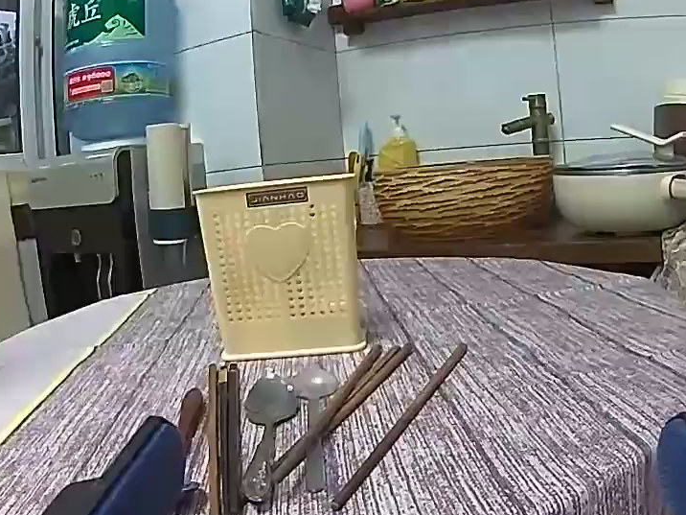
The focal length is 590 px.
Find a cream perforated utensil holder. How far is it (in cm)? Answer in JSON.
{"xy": [283, 261], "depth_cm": 48.7}
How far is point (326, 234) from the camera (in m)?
0.49
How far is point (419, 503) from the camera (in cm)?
26.5
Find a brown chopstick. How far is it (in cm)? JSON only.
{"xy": [347, 491], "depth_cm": 27.8}
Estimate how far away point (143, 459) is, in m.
0.10
